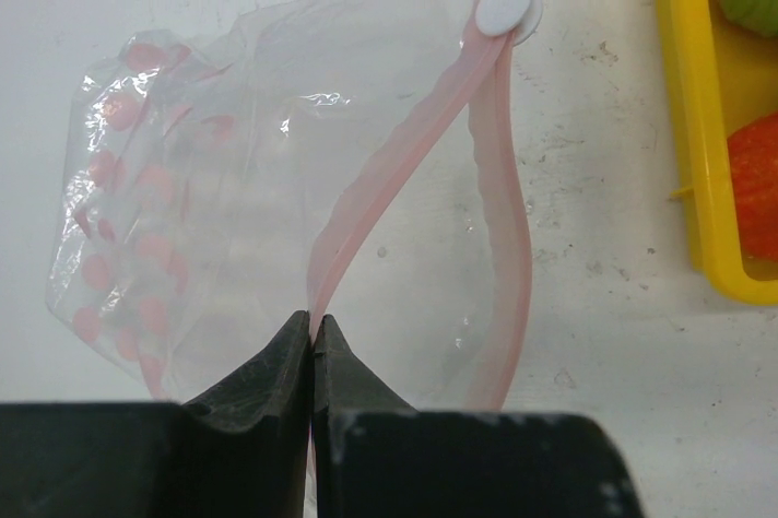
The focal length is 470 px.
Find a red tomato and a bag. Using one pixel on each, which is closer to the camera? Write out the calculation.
Red tomato: pixel (764, 142), depth ≈ 22.5 cm
Bag: pixel (246, 215), depth ≈ 35.7 cm
Compare the depths: 22.5 < 35.7
Answer: red tomato
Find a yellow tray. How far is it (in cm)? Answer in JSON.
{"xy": [731, 68], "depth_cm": 27.6}
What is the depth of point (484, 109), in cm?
31.5
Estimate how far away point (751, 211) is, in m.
0.226
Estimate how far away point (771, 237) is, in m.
0.226
